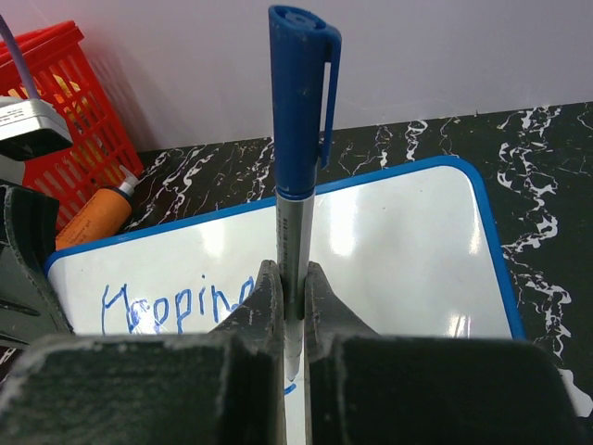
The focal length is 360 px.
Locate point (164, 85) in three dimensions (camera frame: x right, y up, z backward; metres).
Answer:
(-0.219, 0.227, -0.581)

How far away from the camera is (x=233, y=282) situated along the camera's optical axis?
222 millimetres

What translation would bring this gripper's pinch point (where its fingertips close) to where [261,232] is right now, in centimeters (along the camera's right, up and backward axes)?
(-2.1, 1.6, -7.0)

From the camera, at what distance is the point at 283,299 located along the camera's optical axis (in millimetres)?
127

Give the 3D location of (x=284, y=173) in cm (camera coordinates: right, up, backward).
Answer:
(-0.4, 1.3, -8.7)

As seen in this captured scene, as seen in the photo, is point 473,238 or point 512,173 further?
point 512,173

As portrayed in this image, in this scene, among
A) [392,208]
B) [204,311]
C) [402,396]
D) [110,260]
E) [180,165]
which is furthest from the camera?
[180,165]

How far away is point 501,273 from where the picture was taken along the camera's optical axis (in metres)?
0.170

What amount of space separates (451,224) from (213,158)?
49.0 cm

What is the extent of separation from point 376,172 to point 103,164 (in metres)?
0.503

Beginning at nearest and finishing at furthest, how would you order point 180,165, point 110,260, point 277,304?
point 277,304 → point 110,260 → point 180,165

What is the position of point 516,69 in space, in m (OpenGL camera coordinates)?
(0.256, 0.185, -0.425)

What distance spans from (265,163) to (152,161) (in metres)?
0.253

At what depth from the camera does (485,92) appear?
1.489ft

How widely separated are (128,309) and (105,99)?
17.65 inches

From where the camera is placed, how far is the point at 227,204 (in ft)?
1.653

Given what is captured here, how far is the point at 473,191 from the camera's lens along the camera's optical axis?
0.189 meters

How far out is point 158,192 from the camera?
1.913ft

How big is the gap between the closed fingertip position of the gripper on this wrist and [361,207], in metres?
0.071

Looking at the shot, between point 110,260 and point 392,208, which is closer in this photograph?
point 392,208

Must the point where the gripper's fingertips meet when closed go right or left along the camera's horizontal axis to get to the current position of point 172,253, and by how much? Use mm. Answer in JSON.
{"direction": "left", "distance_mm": 80}

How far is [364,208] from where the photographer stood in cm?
20.2

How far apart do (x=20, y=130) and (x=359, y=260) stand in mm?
239

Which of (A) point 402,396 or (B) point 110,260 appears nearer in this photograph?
(A) point 402,396

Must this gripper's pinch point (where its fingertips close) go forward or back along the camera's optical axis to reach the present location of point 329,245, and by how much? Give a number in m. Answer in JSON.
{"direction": "forward", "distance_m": 0.054}

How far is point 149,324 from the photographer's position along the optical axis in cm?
22.9

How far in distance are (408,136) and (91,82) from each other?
1.524 ft
